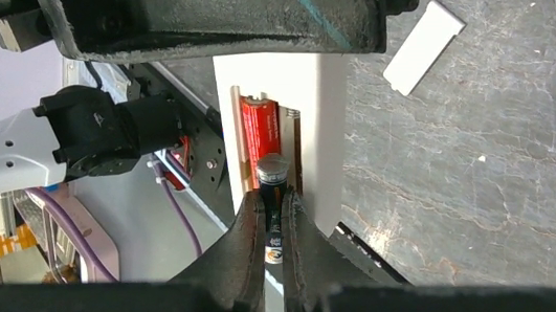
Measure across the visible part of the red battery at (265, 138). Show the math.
True size ~ 1.1 cm
Edge pixels: (245, 140), (280, 138)
Size in the image = sqrt((280 - 245)**2 + (140 - 138)**2) = 35 px
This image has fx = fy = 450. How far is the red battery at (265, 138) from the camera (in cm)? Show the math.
Depth = focal length * true size / size in the image = 450 * 1.1 / 35 = 14.1 cm
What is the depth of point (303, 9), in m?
0.100
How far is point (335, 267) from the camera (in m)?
0.084
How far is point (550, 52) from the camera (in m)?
0.248
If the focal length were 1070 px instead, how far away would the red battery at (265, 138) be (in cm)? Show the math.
Depth = focal length * true size / size in the image = 1070 * 1.1 / 35 = 33.6 cm
